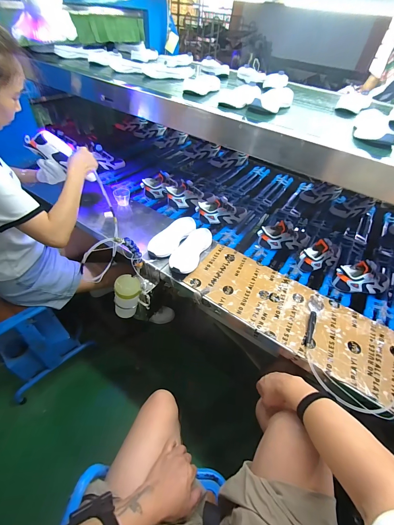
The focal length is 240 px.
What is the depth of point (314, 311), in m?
0.68
